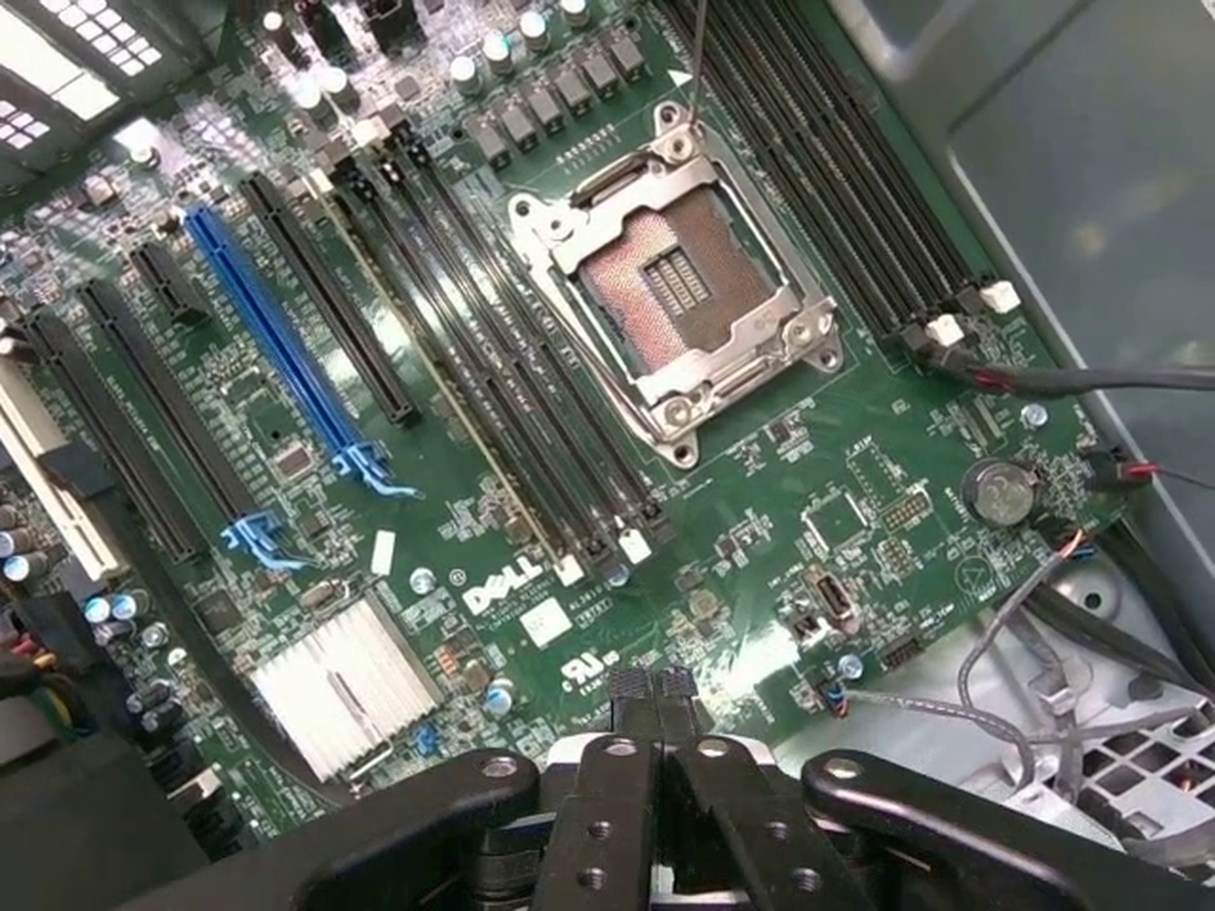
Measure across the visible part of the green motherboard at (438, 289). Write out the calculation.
Real size ~ 29.1 cm
Opposite edges: (226, 43), (809, 719)
Size in the image = sqrt((809 - 226)**2 + (719 - 43)**2) = 893 px
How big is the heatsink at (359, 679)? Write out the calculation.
Real size ~ 4.5 cm
Opposite edges: (286, 730), (408, 647)
Size in the image = sqrt((408 - 286)**2 + (730 - 647)**2) = 148 px
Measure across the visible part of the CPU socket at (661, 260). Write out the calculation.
Real size ~ 8.4 cm
Opposite edges: (603, 171), (747, 391)
Size in the image = sqrt((747 - 603)**2 + (391 - 171)**2) = 263 px
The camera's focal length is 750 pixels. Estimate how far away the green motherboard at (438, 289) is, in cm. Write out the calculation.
Distance = focal length * real size / size in the image = 750 * 29.1 / 893 = 24.4 cm
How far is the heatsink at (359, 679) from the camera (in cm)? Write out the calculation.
Distance = focal length * real size / size in the image = 750 * 4.5 / 148 = 22.8 cm
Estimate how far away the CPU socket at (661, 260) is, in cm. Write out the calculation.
Distance = focal length * real size / size in the image = 750 * 8.4 / 263 = 24.0 cm
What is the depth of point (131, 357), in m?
0.232
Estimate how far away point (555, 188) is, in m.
0.241
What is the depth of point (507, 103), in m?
0.240
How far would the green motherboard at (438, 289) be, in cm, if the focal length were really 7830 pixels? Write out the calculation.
Distance = focal length * real size / size in the image = 7830 * 29.1 / 893 = 255.2 cm
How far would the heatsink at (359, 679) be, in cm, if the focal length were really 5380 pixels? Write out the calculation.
Distance = focal length * real size / size in the image = 5380 * 4.5 / 148 = 163.6 cm
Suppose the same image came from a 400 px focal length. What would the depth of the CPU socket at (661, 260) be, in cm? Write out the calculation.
Distance = focal length * real size / size in the image = 400 * 8.4 / 263 = 12.8 cm
